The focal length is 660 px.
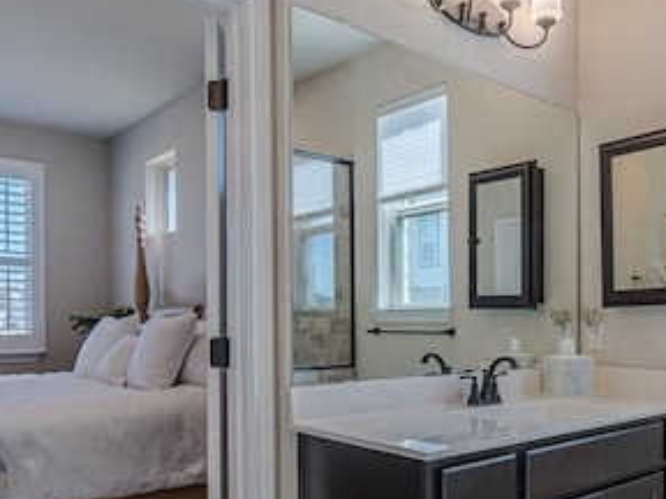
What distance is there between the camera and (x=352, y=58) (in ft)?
7.45

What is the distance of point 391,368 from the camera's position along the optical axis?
2263 millimetres

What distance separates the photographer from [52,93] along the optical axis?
17.1ft

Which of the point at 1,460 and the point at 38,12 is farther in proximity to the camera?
the point at 38,12

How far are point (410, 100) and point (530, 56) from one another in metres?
0.69

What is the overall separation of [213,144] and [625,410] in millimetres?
1596

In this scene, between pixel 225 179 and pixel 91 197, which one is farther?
pixel 91 197

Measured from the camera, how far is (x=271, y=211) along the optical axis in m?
2.05

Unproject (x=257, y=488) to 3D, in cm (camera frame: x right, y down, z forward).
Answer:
(-21, 70, 190)

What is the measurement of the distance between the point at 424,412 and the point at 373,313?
1.26 ft

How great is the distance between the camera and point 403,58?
94.6 inches

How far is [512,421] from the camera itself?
7.44 feet

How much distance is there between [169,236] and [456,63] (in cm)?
323

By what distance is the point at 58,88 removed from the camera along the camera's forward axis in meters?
5.11

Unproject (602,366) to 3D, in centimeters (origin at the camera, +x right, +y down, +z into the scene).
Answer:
(118, 51, 272)

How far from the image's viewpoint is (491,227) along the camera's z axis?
8.76 feet

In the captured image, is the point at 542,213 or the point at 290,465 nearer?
the point at 290,465

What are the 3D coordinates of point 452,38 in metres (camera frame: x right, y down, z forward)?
(0.46, -0.77, 2.53)

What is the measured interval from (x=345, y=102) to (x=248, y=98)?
0.37 meters

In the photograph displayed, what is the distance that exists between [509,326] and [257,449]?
1.22 metres

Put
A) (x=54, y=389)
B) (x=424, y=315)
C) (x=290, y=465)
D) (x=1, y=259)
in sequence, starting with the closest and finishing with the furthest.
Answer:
(x=290, y=465), (x=424, y=315), (x=54, y=389), (x=1, y=259)

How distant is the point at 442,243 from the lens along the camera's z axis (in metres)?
2.55

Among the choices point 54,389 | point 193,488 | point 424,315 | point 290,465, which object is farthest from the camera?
point 54,389
